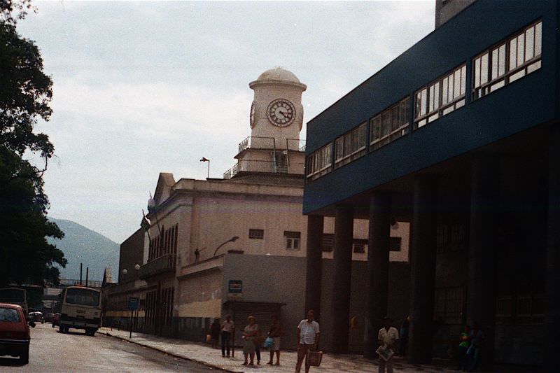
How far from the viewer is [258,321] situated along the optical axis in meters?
50.8

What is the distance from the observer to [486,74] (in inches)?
1192

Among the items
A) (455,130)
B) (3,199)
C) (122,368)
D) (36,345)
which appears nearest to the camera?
(122,368)

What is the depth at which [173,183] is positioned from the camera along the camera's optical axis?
79125mm

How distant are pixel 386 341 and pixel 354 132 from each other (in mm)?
20114

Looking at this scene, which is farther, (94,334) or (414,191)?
(94,334)

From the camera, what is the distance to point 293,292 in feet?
169

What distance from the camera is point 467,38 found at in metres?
31.6

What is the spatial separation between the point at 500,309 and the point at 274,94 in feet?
134

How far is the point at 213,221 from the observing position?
69.2m

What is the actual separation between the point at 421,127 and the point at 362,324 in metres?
17.4

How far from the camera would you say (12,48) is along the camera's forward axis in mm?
46031

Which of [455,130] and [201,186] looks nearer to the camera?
[455,130]

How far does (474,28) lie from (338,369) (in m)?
10.9

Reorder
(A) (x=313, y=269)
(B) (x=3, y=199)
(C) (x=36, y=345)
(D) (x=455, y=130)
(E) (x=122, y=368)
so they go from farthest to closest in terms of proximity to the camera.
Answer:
(B) (x=3, y=199)
(A) (x=313, y=269)
(C) (x=36, y=345)
(D) (x=455, y=130)
(E) (x=122, y=368)

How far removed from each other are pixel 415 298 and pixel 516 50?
1072 cm

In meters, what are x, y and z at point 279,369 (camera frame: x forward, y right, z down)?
(31.83, -0.01, 5.55)

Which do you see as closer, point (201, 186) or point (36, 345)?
point (36, 345)

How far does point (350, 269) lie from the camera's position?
45344mm

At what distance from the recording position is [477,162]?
31.3 m

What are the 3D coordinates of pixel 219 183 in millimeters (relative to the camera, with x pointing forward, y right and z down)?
(69000, -3991, -185)

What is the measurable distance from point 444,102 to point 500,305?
10633mm

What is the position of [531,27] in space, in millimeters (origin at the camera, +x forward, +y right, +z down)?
(27266, 6554, -4138)
